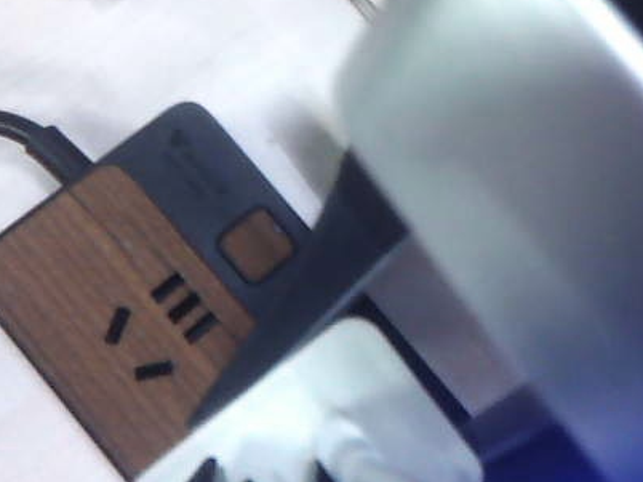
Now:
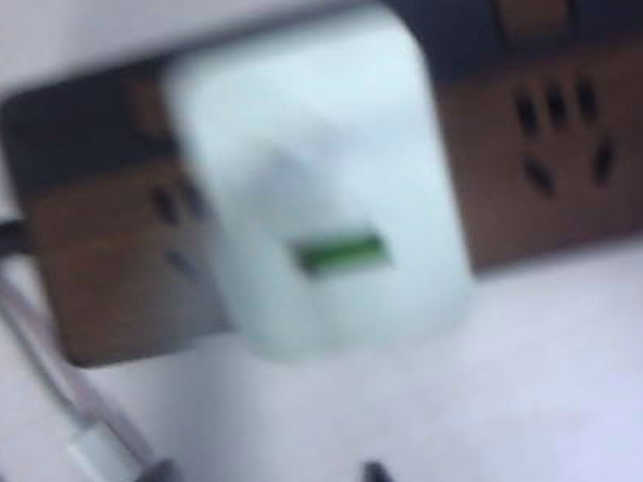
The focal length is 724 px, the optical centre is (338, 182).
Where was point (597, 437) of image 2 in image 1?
out of view
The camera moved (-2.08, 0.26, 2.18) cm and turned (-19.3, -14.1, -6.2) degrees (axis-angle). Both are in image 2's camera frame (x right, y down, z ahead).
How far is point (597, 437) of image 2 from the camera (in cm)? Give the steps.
Same point in image 1: out of view, so can't triangulate
Depth ≈ 20.2 cm
